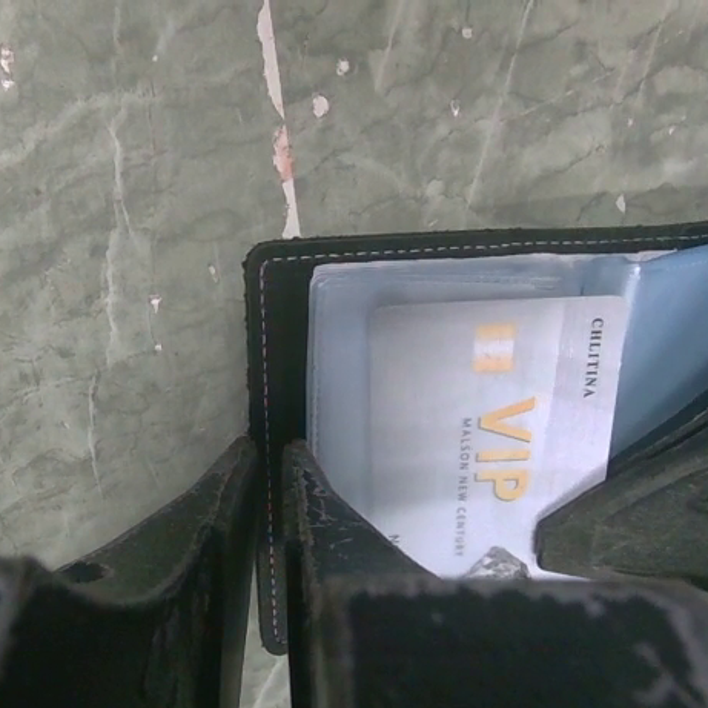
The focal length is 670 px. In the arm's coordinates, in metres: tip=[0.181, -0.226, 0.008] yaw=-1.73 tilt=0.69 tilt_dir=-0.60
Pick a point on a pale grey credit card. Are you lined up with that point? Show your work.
Pale grey credit card: pixel (495, 372)
Where the gripper would land if it went straight down: (262, 442)
Offset right in the image ≈ 0.052 m
Offset up in the image ≈ 0.016 m
Image right, in the arm's axes = (cos(yaw), sin(yaw)) = (cos(-1.73), sin(-1.73)) = (-0.159, -0.987)
Image up, in the arm's axes = (-sin(yaw), cos(yaw)) = (0.987, -0.159)
Move = offset right × image right + offset up × image up = 0.052 × (-0.159, -0.987) + 0.016 × (0.987, -0.159) = (0.008, -0.054) m
Goal = tip + move = (0.181, -0.226) + (0.008, -0.054) = (0.189, -0.280) m
Length of the move = √(0.008² + (-0.054)²) = 0.055 m
Lined up (within 0.02 m)? 0.055 ≥ 0.02, so no
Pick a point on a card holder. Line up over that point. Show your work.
Card holder: pixel (612, 249)
Where the gripper would land if it went straight down: (262, 442)
Offset right in the image ≈ 0.084 m
Offset up in the image ≈ 0.044 m
Image right, in the arm's axes = (cos(yaw), sin(yaw)) = (cos(-1.73), sin(-1.73)) = (-0.159, -0.987)
Image up, in the arm's axes = (-sin(yaw), cos(yaw)) = (0.987, -0.159)
Move = offset right × image right + offset up × image up = 0.084 × (-0.159, -0.987) + 0.044 × (0.987, -0.159) = (0.030, -0.090) m
Goal = tip + move = (0.181, -0.226) + (0.030, -0.090) = (0.211, -0.316) m
Length of the move = √(0.030² + (-0.090)²) = 0.095 m
Lined up already (within 0.02 m)? 0.095 ≥ 0.02, so no
